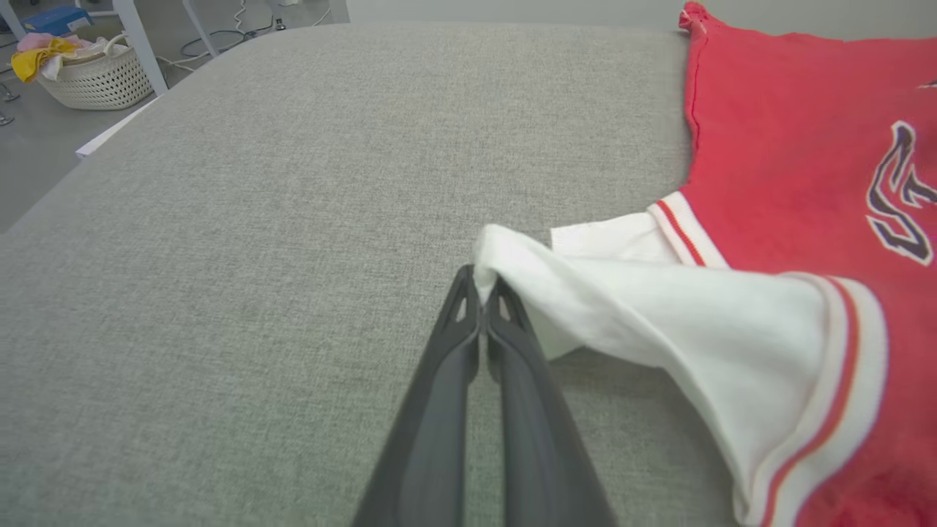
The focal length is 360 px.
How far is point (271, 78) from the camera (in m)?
0.272
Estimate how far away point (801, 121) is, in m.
0.197
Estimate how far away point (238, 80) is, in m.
0.279
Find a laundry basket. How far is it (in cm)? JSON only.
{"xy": [102, 83], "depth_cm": 91.2}
